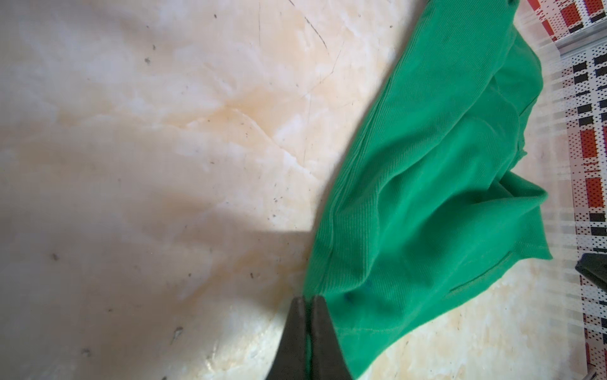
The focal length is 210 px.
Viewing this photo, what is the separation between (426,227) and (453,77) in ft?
0.427

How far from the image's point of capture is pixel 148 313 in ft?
0.304

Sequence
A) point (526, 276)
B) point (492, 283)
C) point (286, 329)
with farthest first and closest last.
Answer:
point (526, 276) > point (492, 283) > point (286, 329)

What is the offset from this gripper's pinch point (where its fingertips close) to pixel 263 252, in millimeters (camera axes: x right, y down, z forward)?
(-24, -17, 26)

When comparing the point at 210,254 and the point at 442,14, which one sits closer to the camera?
the point at 210,254

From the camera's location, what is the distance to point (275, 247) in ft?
0.407

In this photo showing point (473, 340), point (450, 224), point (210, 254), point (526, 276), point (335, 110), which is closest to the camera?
point (210, 254)

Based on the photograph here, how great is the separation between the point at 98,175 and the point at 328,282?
120 mm

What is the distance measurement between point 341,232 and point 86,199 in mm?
122

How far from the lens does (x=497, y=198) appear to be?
0.223m

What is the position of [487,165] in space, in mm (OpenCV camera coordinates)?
(177, -20, 209)

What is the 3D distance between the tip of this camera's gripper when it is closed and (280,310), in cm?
3.6

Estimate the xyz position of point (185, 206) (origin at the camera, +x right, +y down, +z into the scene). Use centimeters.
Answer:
(-5.9, 0.8, 10.3)

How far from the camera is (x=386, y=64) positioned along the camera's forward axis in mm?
185

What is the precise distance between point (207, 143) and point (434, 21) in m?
0.221

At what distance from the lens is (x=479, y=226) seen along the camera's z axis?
181mm

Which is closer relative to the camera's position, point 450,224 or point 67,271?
point 67,271

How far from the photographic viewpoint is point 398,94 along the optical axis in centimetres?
17.6

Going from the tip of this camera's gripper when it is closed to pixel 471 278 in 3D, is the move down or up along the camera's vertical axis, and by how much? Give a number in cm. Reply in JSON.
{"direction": "down", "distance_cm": 3.8}

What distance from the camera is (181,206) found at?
0.102m

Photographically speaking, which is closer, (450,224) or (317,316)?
(317,316)

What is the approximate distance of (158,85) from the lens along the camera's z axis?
101mm

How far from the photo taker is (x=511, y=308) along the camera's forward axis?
0.924ft

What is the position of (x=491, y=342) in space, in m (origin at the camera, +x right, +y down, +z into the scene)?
(0.215, 0.169, 0.248)

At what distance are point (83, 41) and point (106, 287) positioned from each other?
0.096m

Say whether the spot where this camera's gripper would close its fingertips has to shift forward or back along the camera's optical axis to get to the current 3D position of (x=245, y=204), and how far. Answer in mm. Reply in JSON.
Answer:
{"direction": "forward", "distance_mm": 23}

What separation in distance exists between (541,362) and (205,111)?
1.778 ft
